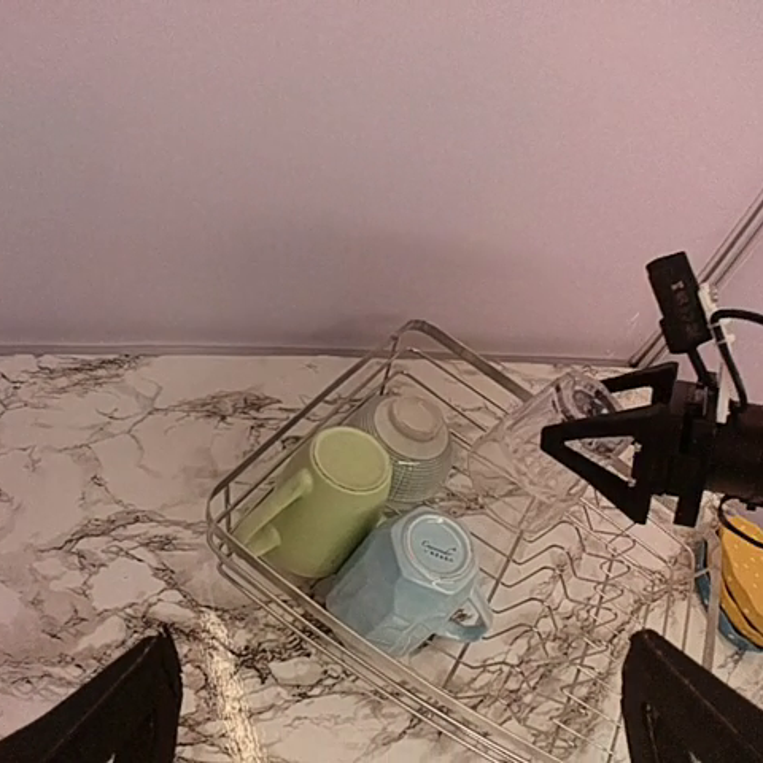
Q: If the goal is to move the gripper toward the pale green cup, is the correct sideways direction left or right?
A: Left.
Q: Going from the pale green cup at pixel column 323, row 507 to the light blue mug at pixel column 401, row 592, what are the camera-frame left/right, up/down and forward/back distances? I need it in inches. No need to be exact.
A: Right 2 inches, down 2 inches and back 1 inch.
